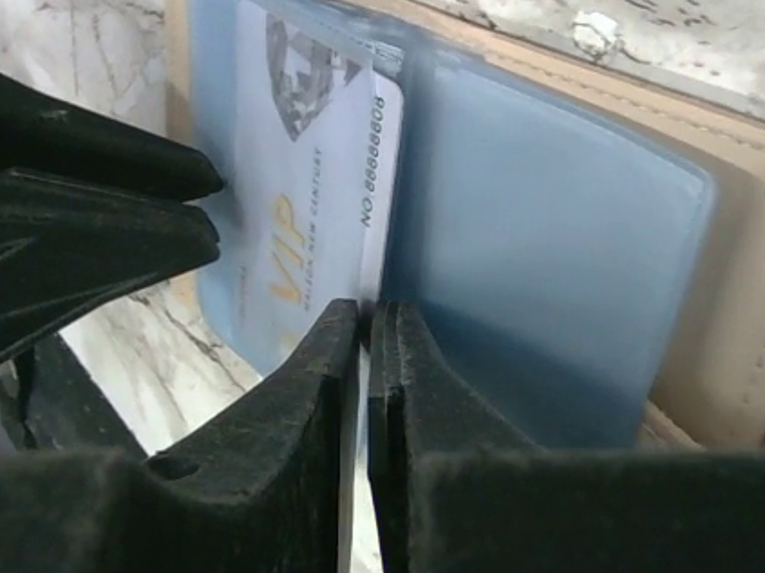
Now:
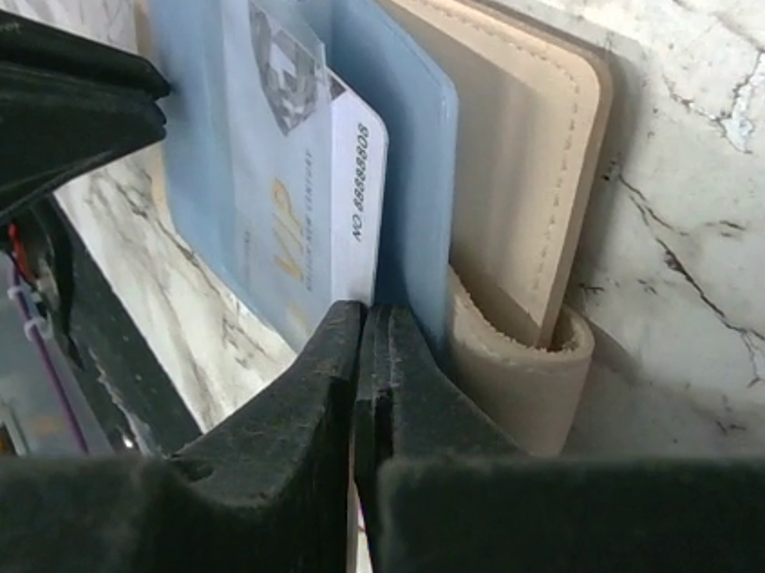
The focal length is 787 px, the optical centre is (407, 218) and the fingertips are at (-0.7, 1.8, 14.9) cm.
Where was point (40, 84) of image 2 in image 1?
[87, 199]
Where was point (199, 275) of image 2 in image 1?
[219, 370]
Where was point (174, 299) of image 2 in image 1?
[179, 393]
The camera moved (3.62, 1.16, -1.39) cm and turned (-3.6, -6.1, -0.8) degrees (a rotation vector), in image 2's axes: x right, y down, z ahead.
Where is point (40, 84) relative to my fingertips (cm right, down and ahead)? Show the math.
Same point in image 1: (87, 199)
Lens distortion: small
With the camera's turn undone = (87, 199) rotated by (3.6, 6.1, 0.8) degrees = (181, 147)
Disparity in x = 181 − 40 = 141 px
Pixels from centre = 181 − 407 = -226 px
Depth = (focal length × move right − pixels from centre × move ahead) / disparity = (787 × 3.62 − (-226) × (-1.39)) / 141 = (2848.94 − 314.14) / 141 = 2534.8 / 141 = 18.0 cm
Right of the camera = (x − centre x) × depth / focal length = (40 − 407) × 18.0 / 787 = -8.4 cm
Down from the camera = (y − centre y) × depth / focal length = (84 − 218) × 18.0 / 787 = -3.1 cm
Offset = (right, down, depth) − fingertips = (-8.4, -3.1, 18.0) − (-0.7, 1.8, 14.9) = (-7.7, -4.9, 3.1) cm
Is that point where the fingertips would close? no
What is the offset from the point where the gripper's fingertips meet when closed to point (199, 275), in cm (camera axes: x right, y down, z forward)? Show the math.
Same point in image 1: (219, 370)
Lens distortion: small
With the camera's turn undone = (219, 370) rotated by (3.6, 6.1, 0.8) degrees = (305, 315)
Disparity in x = 305 − 199 = 106 px
Pixels from centre = 305 − 407 = -102 px
Depth = (focal length × move right − pixels from centre × move ahead) / disparity = (787 × 3.62 − (-102) × (-1.39)) / 106 = (2848.94 − 141.78) / 106 = 2707.16 / 106 = 25.5 cm
Right of the camera = (x − centre x) × depth / focal length = (199 − 407) × 25.5 / 787 = -6.7 cm
Down from the camera = (y − centre y) × depth / focal length = (275 − 218) × 25.5 / 787 = 1.8 cm
Offset = (right, down, depth) − fingertips = (-6.7, 1.8, 25.5) − (-0.7, 1.8, 14.9) = (-6.0, 0.0, 10.6) cm
Is that point where the fingertips would close? no
